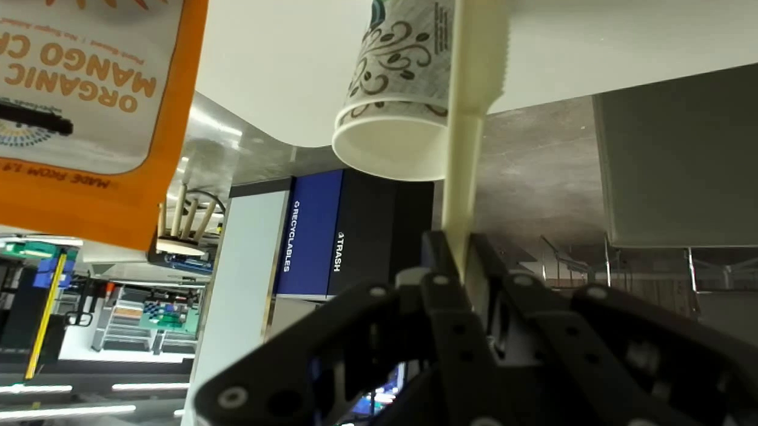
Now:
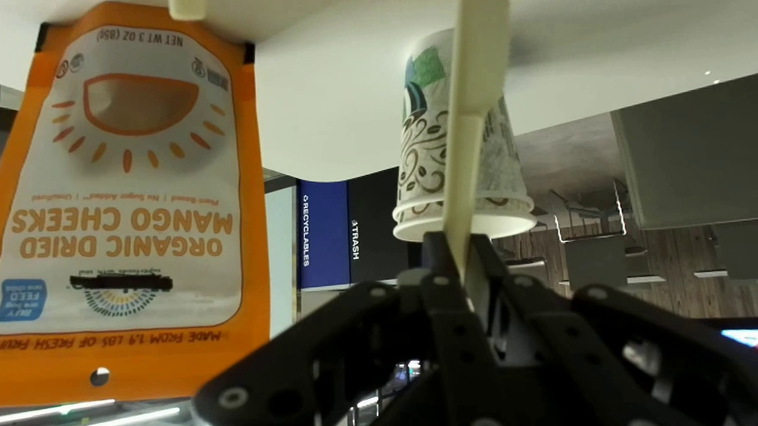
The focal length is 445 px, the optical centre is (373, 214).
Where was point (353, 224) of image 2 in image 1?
[340, 236]
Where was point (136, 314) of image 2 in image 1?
[22, 147]
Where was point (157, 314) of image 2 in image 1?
[46, 152]
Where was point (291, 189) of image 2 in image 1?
[284, 193]
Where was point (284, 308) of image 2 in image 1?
[256, 311]
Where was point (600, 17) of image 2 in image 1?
out of view
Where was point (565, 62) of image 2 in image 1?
[540, 17]
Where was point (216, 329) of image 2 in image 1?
[106, 178]
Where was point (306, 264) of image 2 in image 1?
[286, 270]
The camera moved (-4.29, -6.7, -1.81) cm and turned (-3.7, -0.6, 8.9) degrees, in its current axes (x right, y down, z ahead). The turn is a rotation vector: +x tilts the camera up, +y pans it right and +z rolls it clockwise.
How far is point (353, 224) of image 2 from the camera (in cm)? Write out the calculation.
In image 1: (340, 236)
Lens distortion: small
With the camera's turn undone = (340, 236) rotated by (3.7, 0.6, -8.9) degrees = (346, 212)
Parallax in y = 212 - 224 = -12 px
Pixels from centre = 212 - 214 = -2 px
Depth = (focal length * move down - pixels from centre * move ahead) / parallax = (445 * (-6.7) - (-2) * (-1.81)) / (-12) = (-2981.5 - 3.62) / (-12) = -2985.12 / (-12) = 248.8 cm
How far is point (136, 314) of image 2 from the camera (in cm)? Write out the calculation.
In image 1: (22, 147)
Lens distortion: small
With the camera's turn undone = (22, 147) rotated by (3.7, 0.6, -8.9) degrees = (18, 173)
Parallax in y = 173 - 314 = -141 px
Pixels from centre = 173 - 214 = -41 px
Depth = (focal length * move down - pixels from centre * move ahead) / parallax = (445 * (-6.7) - (-41) * (-1.81)) / (-141) = (-2981.5 - 74.21) / (-141) = -3055.71 / (-141) = 21.7 cm
